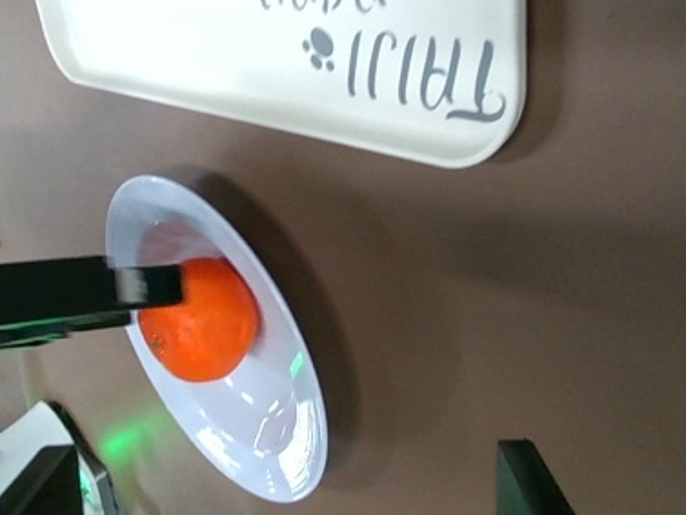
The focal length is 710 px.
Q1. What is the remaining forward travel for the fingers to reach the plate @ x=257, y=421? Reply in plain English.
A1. Around 28.1cm to go.

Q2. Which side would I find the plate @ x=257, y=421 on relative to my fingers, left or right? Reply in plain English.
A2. left

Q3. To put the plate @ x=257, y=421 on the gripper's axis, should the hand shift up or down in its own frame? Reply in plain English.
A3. The gripper should go down.

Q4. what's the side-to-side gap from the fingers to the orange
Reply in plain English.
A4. My estimate is 6.5cm to the left.

